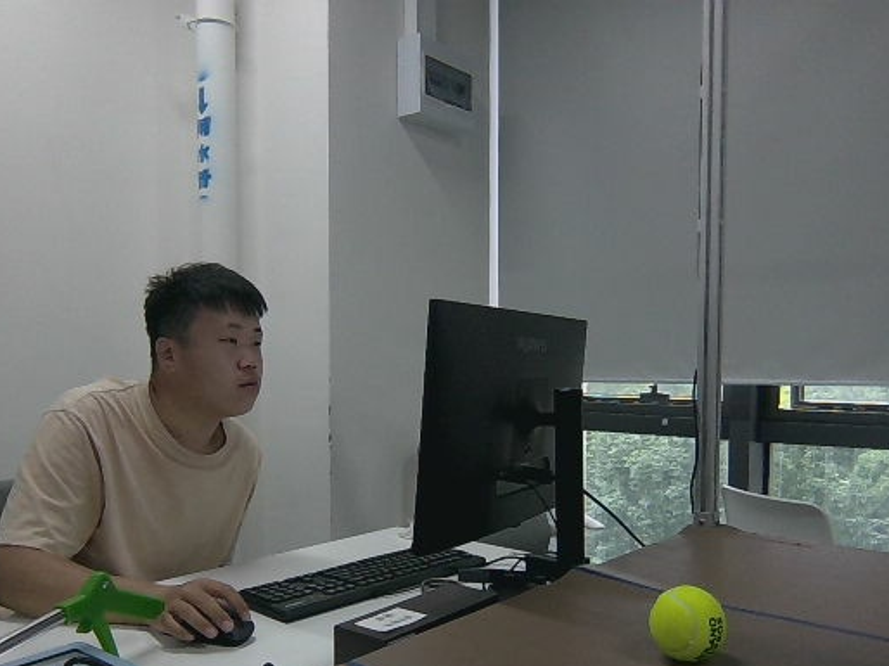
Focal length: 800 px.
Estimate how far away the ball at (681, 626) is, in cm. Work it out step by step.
Real size ~ 6.7 cm
Edge pixels: (654, 640), (720, 607)
Apparent size = sqrt((720 - 654)**2 + (640 - 607)**2) = 74 px
Distance from the camera = focal length * real size / apparent size = 800 * 6.7 / 74 = 72.4 cm
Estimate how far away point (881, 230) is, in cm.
214.3
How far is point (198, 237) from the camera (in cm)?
251.8
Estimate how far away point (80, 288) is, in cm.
243.7
